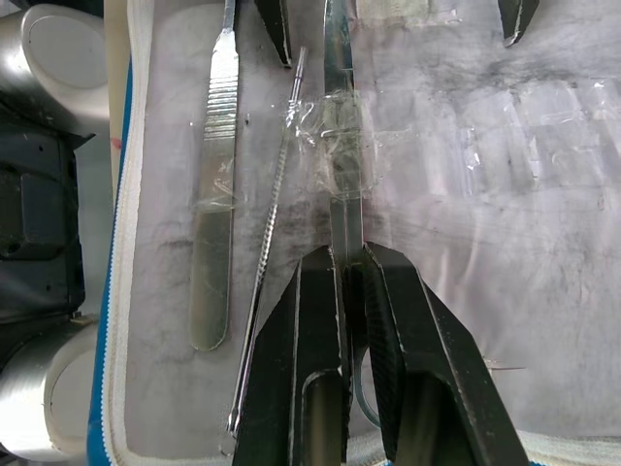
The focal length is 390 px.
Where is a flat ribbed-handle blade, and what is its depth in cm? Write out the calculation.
Location: (215, 184)
Opposite edges: (200, 174), (233, 176)
Size in pixels = sqrt((233 - 200)^2 + (176 - 174)^2) = 33 px
Actual size ≈ 1.1 cm
Depth = focal length * actual size / size in pixels = 390 * 1.1 / 33 = 13.0 cm
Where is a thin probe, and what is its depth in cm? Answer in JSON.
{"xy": [271, 223], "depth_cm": 12.0}
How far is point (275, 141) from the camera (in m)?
0.124
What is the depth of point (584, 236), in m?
0.112
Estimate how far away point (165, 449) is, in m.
0.116
